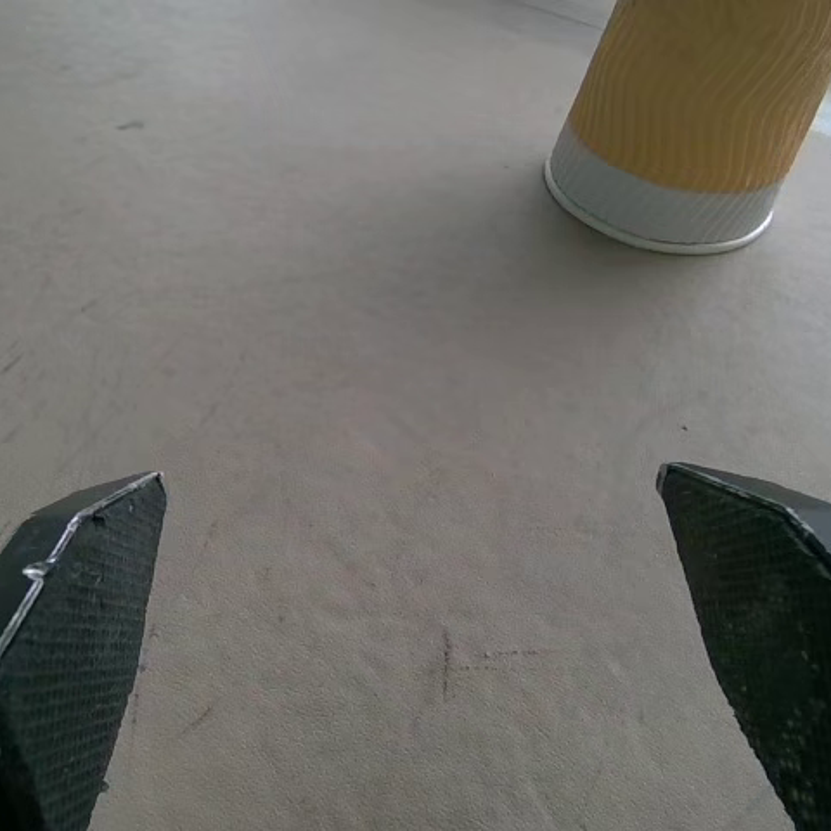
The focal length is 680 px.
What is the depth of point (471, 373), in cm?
16.7
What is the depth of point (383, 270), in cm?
19.1
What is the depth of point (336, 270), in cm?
19.0
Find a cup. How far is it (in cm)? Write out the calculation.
Position in the image: (688, 122)
Endpoints: (592, 56), (800, 147)
Apparent span = √((800 − 592)² + (147 − 56)²) = 227 px
True span ≈ 6.7 cm
Depth = focal length × true span / apparent span = 680 × 6.7 / 227 = 20.1 cm
